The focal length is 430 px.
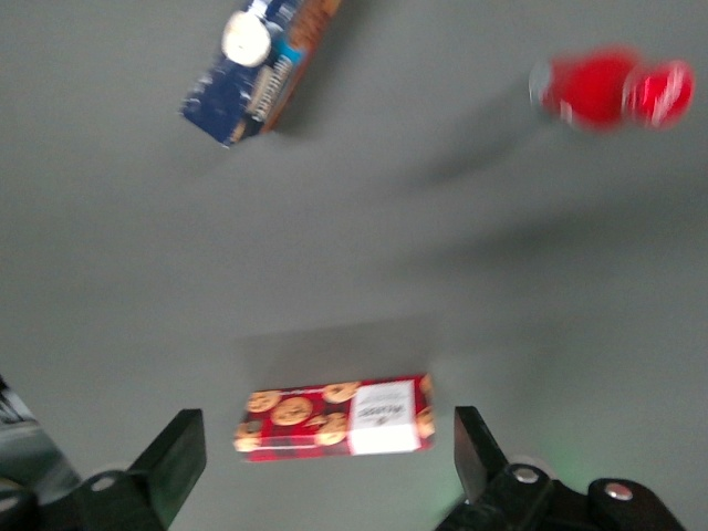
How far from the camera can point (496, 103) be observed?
0.40m

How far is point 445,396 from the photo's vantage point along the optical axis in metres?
0.56

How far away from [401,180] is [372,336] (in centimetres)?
19.6

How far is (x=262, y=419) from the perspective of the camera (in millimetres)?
551

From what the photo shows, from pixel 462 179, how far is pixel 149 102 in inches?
12.71

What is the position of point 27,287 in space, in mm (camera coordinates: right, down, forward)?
(-419, 20, 541)

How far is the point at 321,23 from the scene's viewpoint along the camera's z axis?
1.223 feet

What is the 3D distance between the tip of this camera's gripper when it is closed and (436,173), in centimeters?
32.7

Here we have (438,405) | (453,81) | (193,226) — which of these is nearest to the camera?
(453,81)

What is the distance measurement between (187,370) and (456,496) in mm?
430

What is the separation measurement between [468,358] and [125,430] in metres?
0.51

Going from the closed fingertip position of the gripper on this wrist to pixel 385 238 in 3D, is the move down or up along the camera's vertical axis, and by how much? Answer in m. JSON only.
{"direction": "up", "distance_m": 0.089}

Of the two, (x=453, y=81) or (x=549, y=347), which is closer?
(x=453, y=81)

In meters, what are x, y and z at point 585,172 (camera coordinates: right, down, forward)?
(0.228, -0.099, 0.426)

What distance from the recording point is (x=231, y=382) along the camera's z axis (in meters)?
0.58

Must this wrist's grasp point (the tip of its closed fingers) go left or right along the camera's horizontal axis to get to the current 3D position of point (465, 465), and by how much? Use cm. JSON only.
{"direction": "right", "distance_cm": 4.6}

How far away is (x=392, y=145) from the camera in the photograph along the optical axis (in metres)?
0.43

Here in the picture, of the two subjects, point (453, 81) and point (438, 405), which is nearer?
point (453, 81)

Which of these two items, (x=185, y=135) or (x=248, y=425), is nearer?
(x=185, y=135)

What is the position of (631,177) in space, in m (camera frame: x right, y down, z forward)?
(0.274, -0.094, 0.426)

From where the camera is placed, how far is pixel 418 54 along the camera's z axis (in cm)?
39.2

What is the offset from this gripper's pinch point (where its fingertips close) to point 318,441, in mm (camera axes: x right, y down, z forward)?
(-35, 153, 351)

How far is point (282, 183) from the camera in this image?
0.46 meters

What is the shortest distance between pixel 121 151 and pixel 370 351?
1.180 ft

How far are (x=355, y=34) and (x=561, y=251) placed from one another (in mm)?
306

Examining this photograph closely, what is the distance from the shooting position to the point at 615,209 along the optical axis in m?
0.44

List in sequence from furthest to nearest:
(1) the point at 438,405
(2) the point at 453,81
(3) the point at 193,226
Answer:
(1) the point at 438,405, (3) the point at 193,226, (2) the point at 453,81
